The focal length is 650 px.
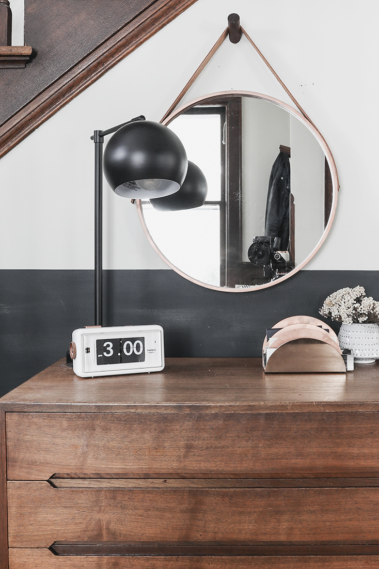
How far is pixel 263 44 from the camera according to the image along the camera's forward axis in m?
1.91

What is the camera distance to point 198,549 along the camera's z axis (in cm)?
147

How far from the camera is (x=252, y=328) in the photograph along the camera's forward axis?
6.49 ft

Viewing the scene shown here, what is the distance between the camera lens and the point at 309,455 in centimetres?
145

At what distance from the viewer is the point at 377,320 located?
73.2 inches

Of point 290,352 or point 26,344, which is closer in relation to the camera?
point 290,352

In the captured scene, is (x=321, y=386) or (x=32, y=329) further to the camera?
(x=32, y=329)

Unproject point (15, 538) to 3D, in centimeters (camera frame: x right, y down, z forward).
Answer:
(-38, 55, 147)

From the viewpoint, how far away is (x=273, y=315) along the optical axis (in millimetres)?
1974

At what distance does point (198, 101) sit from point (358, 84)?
1.60 ft

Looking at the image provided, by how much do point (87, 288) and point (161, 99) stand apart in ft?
2.02

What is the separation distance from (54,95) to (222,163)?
1.78 ft

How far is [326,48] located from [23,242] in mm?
1093

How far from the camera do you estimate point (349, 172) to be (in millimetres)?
1948

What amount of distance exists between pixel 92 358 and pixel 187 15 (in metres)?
1.05

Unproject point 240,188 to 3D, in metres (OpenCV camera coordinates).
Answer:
(0.15, -0.29, 1.91)

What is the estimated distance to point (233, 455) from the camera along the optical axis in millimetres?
1450

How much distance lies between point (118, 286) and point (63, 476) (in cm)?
67

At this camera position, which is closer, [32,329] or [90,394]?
[90,394]

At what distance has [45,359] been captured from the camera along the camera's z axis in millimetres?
2002

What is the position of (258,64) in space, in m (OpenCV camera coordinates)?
(0.21, -0.67, 1.91)
